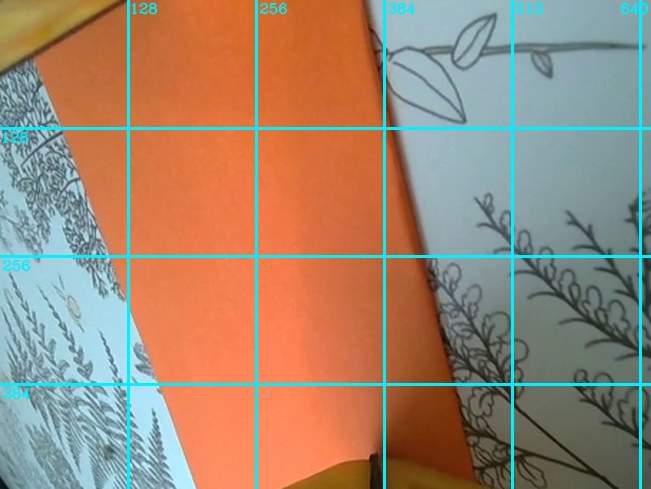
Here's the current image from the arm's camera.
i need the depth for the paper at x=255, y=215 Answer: Approx. 0.091m
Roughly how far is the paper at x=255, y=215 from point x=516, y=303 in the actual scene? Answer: Approx. 0.045m
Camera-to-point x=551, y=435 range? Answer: Approx. 0.064m
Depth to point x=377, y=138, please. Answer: Approx. 0.069m
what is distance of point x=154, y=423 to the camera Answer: Approx. 0.160m
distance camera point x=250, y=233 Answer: Approx. 0.094m
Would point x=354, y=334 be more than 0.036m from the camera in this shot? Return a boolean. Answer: True
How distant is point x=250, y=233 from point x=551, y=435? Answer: Approx. 0.055m
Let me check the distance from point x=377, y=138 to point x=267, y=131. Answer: Approx. 0.020m
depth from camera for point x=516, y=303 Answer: Approx. 0.062m
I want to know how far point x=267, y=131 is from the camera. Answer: Approx. 0.082m
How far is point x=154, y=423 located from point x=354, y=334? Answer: Approx. 0.100m
